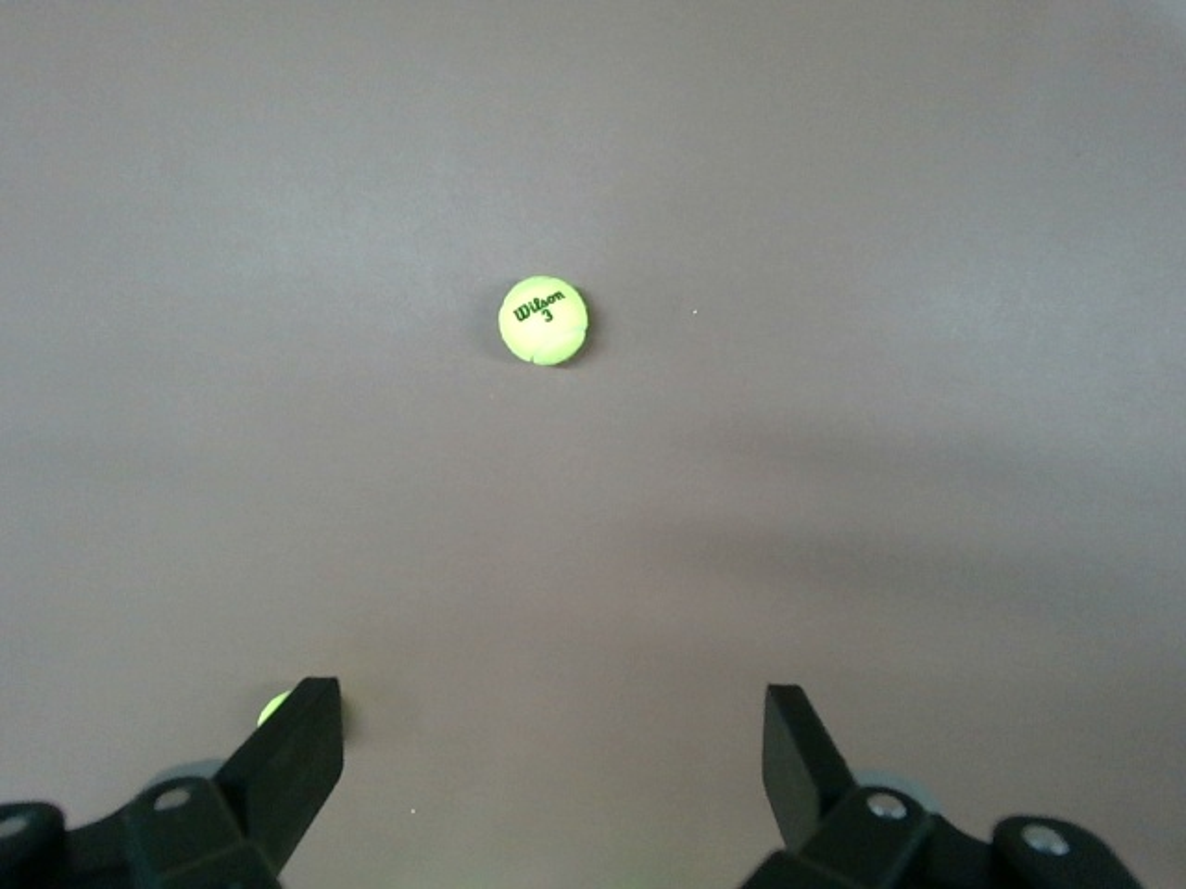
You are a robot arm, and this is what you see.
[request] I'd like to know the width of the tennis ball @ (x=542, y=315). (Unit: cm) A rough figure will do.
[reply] roughly 7 cm
